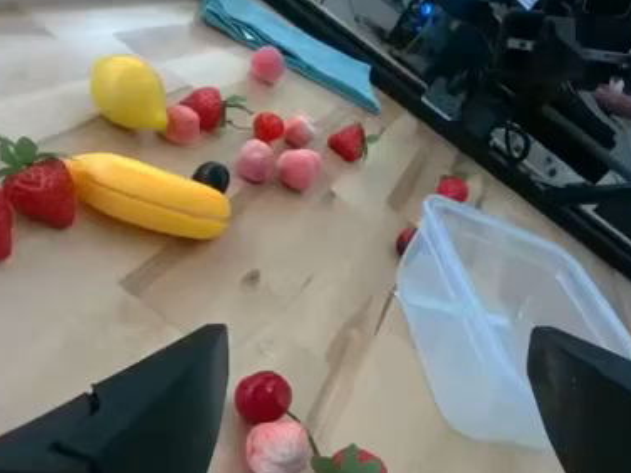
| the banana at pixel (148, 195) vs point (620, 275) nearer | the banana at pixel (148, 195) |
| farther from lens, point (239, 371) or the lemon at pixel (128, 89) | the lemon at pixel (128, 89) |
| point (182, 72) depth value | 58.3 centimetres |
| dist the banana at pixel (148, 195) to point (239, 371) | 12.1 centimetres |
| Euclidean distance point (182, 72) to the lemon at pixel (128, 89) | 18.1 centimetres |
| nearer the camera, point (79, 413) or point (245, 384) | point (79, 413) |
